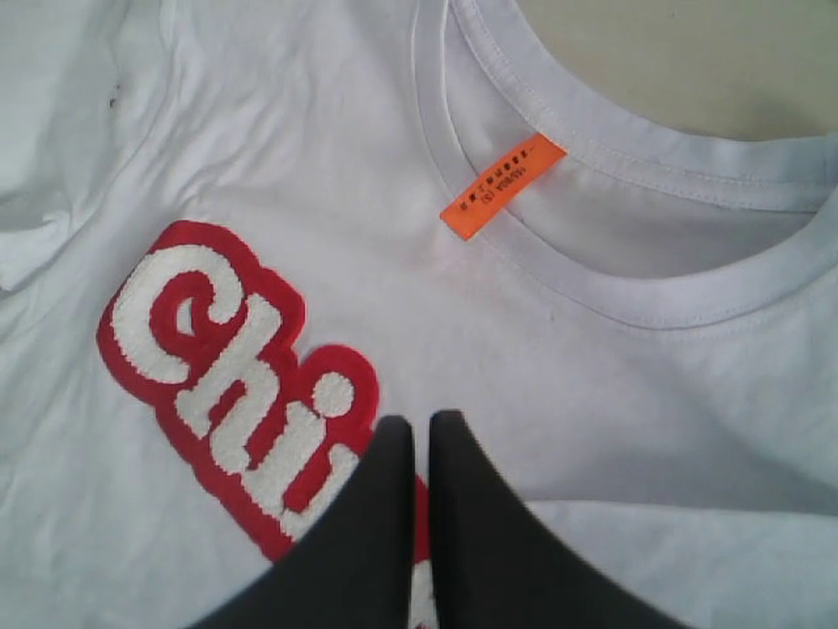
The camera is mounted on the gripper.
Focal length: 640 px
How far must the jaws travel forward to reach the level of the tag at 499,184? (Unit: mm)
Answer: 133 millimeters
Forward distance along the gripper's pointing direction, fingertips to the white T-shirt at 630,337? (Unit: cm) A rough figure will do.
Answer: 10 centimeters
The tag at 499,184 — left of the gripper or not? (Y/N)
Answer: N
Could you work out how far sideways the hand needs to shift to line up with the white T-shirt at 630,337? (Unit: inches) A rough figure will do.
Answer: 3 inches right
